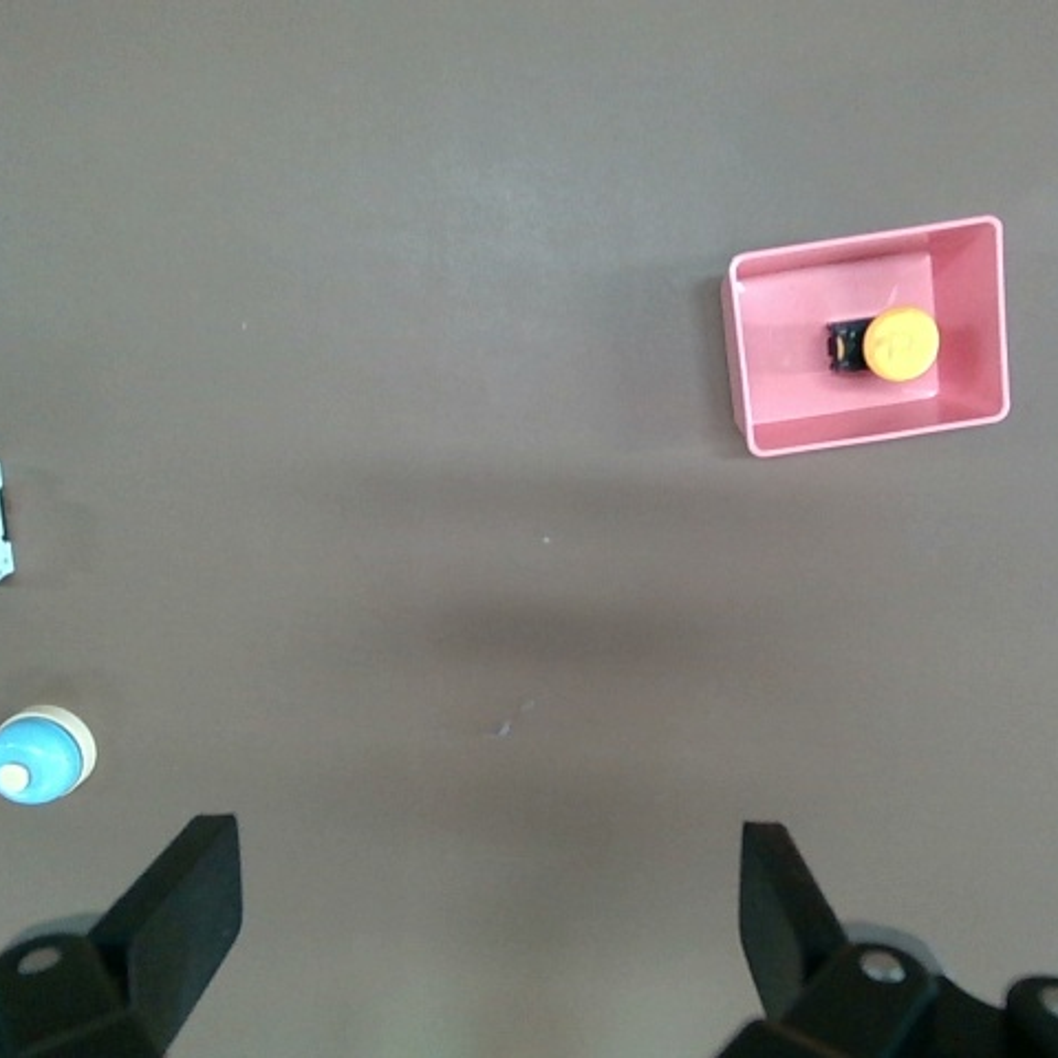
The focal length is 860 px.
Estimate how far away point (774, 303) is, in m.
0.521
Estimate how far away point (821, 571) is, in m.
0.554
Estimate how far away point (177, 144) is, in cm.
50.1
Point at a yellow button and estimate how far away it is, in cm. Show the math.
Position in the image: (904, 340)
Edges: (901, 307), (901, 380)
Apparent size = 380 - 307 = 73 px
Physical size ≈ 3.8 cm
Depth = focal length × physical size / apparent size = 860 × 3.8 / 73 = 44.8 cm
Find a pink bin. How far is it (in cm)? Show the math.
Position in the image: (785, 292)
Edges: (855, 236), (885, 436)
Apparent size = √((885 - 855)² + (436 - 236)²) = 202 px
Physical size ≈ 11.5 cm
Depth = focal length × physical size / apparent size = 860 × 11.5 / 202 = 49.0 cm
